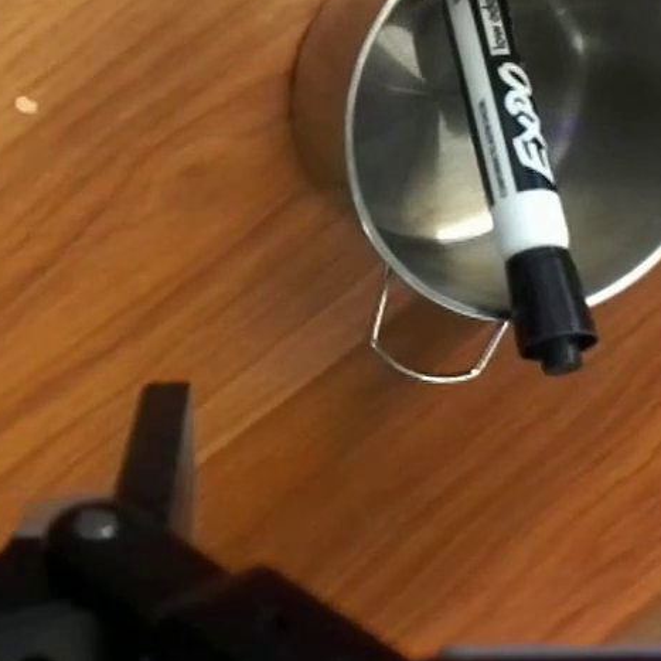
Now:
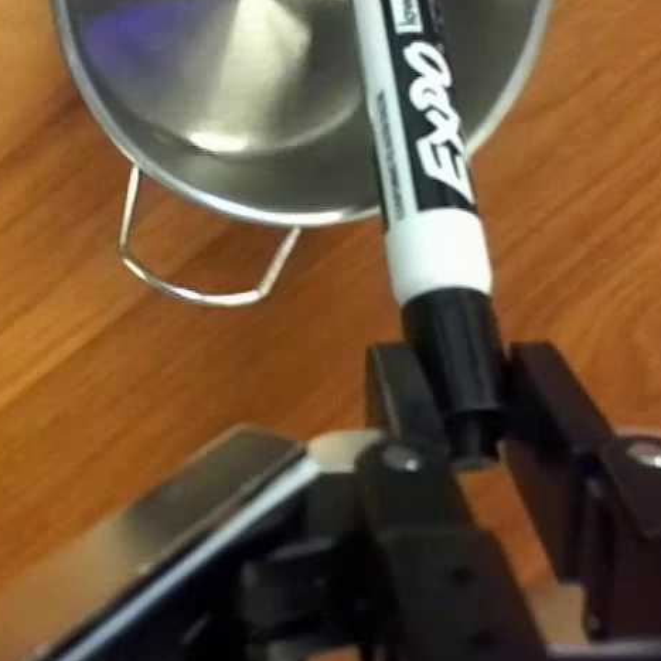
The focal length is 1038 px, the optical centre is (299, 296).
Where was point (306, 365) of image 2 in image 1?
[469, 416]
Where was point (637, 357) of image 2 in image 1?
out of view
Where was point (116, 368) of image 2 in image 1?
[314, 417]
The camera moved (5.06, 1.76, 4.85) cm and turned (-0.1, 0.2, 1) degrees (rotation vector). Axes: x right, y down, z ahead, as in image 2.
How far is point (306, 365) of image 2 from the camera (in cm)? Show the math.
In image 1: (469, 416)
Lens distortion: small
With the camera's turn undone = (469, 416) rotated by (0.1, -0.2, -1) degrees = (467, 411)
Parallax in x = 467 − 306 = 161 px
Pixels from centre = 467 − 299 = 168 px
Depth = (focal length × move right − pixels from centre × move ahead) / parallax = (1038 × 5.06 − 168 × 4.85) / 161 = (5252.28 − 814.8) / 161 = 4437.48 / 161 = 27.6 cm
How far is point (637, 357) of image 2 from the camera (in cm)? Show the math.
In image 1: out of view, so can't triangulate
Depth ≈ 29.3 cm
